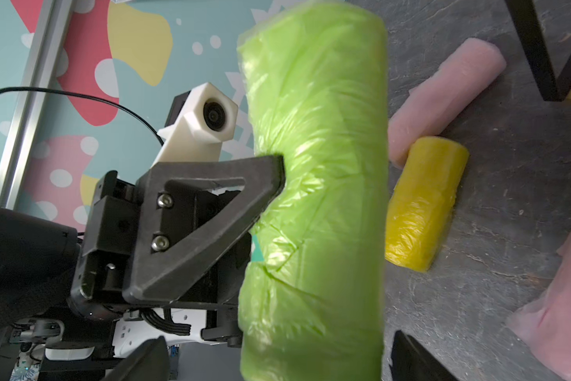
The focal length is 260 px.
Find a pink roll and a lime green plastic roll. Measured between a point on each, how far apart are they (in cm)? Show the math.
Pink roll: pixel (438, 99), depth: about 28.7 cm
Lime green plastic roll: pixel (313, 60), depth: about 9.5 cm
Difference across the image: about 17.6 cm
Depth difference = 28.7 - 9.5 = 19.2 cm
Distance = sqrt(difference across the image^2 + depth difference^2) = sqrt(17.6^2 + 19.2^2) = 26.0 cm
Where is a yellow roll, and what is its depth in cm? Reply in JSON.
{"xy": [422, 200], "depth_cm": 27.3}
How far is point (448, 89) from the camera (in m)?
0.281
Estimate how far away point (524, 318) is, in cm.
22.0
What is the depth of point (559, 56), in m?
0.251
